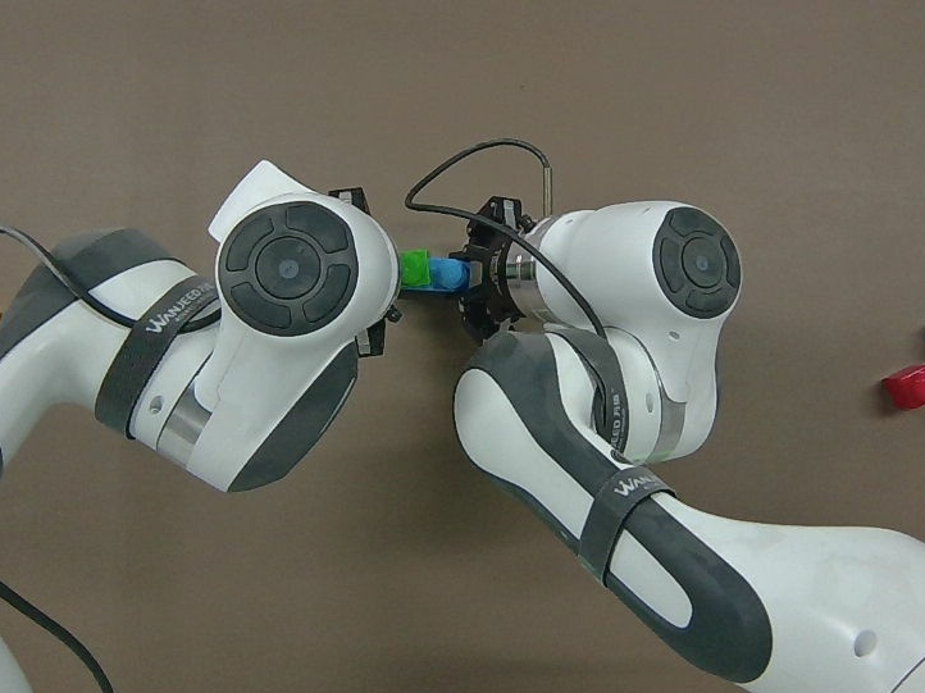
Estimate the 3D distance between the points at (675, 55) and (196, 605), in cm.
70.4
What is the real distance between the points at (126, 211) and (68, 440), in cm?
22.5
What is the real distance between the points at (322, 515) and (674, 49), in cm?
57.4
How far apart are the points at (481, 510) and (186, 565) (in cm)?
28.1
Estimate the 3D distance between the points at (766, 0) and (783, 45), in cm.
4.9
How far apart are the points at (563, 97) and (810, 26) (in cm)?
26.1
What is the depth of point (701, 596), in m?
0.418
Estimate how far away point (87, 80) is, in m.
0.880
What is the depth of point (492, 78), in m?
0.885
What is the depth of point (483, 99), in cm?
88.1
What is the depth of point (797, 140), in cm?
87.7
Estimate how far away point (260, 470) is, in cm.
48.0
